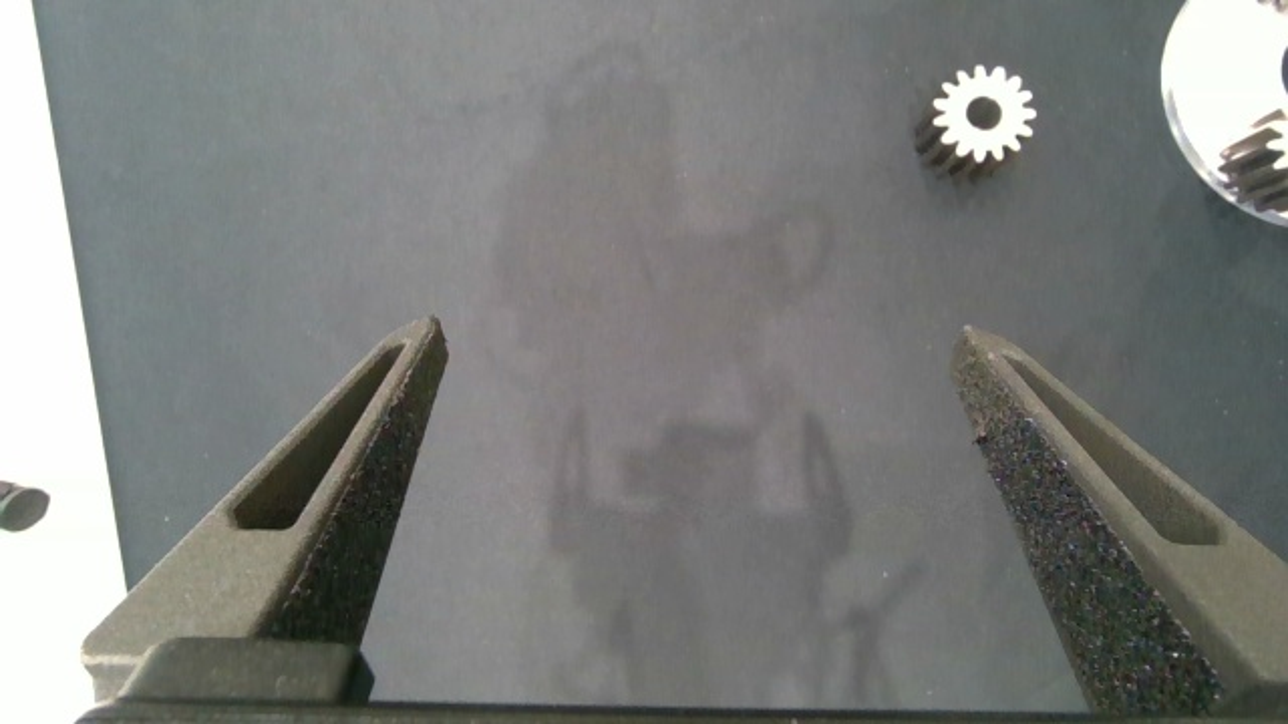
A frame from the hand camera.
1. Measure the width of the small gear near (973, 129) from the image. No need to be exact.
4 centimeters
